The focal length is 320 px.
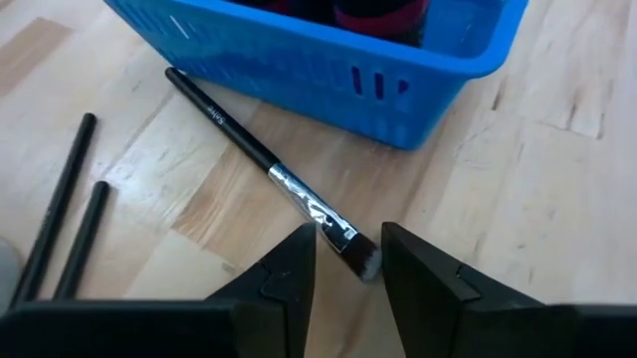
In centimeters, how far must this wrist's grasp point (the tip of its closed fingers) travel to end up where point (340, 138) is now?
3.5

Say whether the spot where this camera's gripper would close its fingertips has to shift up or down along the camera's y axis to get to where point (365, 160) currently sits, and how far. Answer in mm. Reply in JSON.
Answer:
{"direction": "up", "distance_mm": 26}

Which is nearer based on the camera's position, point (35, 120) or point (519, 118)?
point (519, 118)

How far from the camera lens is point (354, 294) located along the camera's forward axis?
0.093 m

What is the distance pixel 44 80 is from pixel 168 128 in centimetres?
8.6

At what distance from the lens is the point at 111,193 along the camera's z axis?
121mm

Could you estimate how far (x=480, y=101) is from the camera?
0.374 ft

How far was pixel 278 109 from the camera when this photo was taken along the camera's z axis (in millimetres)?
127

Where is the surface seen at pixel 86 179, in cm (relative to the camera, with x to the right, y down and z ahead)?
(-9.2, -0.1, 12.6)

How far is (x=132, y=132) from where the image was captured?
0.136 m

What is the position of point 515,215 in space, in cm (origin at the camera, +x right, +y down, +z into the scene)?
(5.7, 1.0, 9.3)

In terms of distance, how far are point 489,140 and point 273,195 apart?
0.074m

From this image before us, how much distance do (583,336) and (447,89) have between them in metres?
0.051

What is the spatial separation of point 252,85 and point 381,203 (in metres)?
0.064

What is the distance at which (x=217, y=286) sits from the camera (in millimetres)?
100

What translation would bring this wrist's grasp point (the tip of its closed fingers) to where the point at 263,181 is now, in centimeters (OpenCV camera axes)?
(-3.0, -1.8, 0.2)

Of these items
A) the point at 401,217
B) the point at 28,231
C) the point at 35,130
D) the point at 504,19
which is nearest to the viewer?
the point at 504,19

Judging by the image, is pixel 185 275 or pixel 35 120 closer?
pixel 185 275

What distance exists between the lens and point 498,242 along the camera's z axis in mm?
90

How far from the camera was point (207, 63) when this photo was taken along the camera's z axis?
11.9cm

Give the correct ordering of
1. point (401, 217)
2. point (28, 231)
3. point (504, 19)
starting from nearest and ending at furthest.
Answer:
point (504, 19), point (401, 217), point (28, 231)

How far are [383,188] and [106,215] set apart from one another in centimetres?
9.9

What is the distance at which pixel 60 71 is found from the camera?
0.531 ft

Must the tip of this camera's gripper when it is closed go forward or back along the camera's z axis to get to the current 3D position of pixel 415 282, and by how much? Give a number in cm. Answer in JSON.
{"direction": "back", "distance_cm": 3.2}

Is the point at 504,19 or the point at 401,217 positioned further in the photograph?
the point at 401,217

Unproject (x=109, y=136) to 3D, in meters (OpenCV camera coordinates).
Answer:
(-0.089, -0.019, 0.137)
